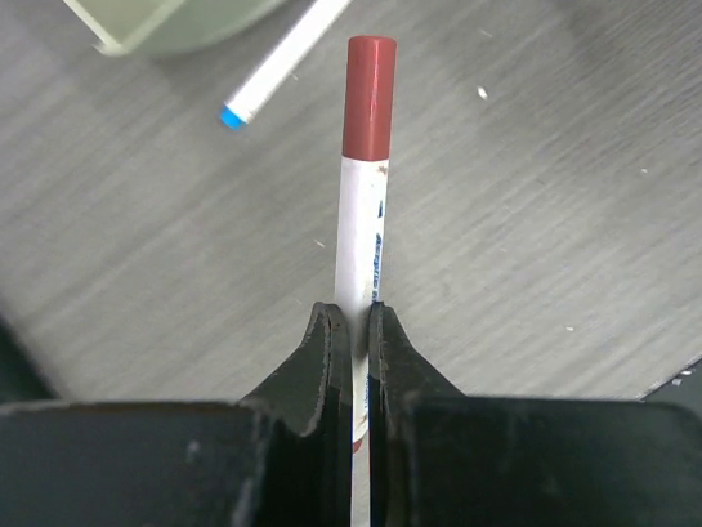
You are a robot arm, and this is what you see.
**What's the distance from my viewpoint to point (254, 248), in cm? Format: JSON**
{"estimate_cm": 26.5}

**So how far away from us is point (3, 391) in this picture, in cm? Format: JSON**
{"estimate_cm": 26.1}

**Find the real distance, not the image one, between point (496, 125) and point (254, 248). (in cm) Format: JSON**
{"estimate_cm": 14.1}

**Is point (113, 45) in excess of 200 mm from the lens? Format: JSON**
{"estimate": false}

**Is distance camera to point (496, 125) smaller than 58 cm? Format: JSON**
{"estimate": true}

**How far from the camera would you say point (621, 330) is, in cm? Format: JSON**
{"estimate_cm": 27.3}

